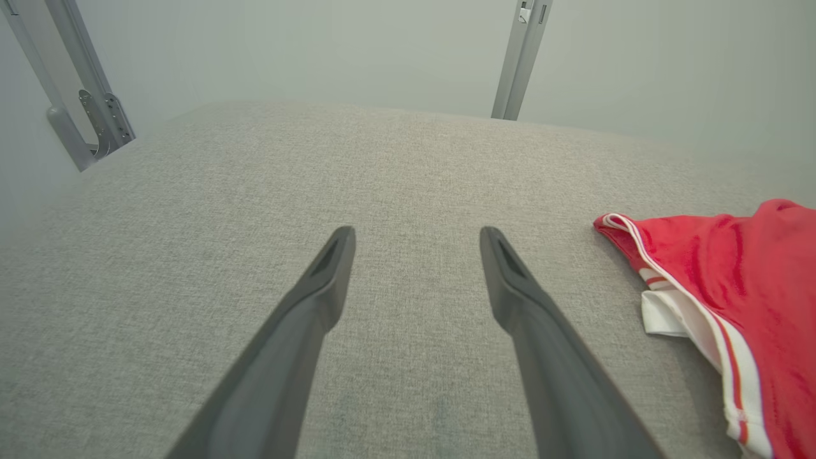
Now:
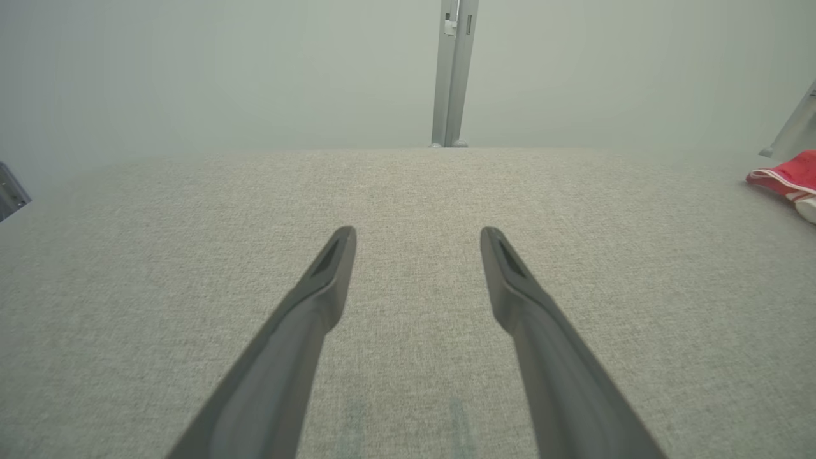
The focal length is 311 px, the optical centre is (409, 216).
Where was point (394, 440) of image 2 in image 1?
[481, 285]
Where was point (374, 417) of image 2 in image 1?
[466, 270]
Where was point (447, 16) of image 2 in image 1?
[523, 4]
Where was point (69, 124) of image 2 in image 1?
[177, 70]
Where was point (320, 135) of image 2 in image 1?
[390, 105]
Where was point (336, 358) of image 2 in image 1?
[437, 235]
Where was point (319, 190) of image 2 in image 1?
[410, 134]
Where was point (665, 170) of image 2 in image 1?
[716, 160]
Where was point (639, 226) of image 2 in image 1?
[685, 193]
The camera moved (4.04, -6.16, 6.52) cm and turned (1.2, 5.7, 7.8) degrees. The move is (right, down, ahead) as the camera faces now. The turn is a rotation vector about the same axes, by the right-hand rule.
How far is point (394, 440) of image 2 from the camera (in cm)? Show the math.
Same point in image 1: (481, 285)
Lens distortion: small
Corrected for the turn = (481, 285) rotated by (-1.2, -5.7, -7.8) degrees = (458, 282)
Parallax in y = 282 - 440 = -158 px
Pixels from centre = 282 - 216 = 66 px
Depth = (focal length * move down - pixels from centre * move ahead) / parallax = (311 * (-6.16) - 66 * 6.52) / (-158) = (-1915.76 - 430.32) / (-158) = -2346.08 / (-158) = 14.8 cm
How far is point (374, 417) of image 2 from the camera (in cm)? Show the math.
Same point in image 1: (466, 270)
Lens distortion: small
Corrected for the turn = (466, 270) rotated by (-1.2, -5.7, -7.8) degrees = (442, 270)
Parallax in y = 270 - 417 = -147 px
Pixels from centre = 270 - 216 = 54 px
Depth = (focal length * move down - pixels from centre * move ahead) / parallax = (311 * (-6.16) - 54 * 6.52) / (-147) = (-1915.76 - 352.08) / (-147) = -2267.84 / (-147) = 15.4 cm
